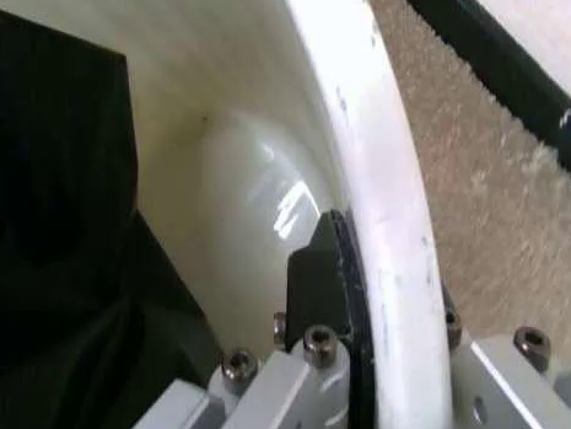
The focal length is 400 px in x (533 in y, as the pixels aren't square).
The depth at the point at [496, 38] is 341 millimetres.
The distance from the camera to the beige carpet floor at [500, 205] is 369 millimetres.
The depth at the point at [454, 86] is 382 millimetres.
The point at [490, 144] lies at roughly 375 millimetres from the camera.
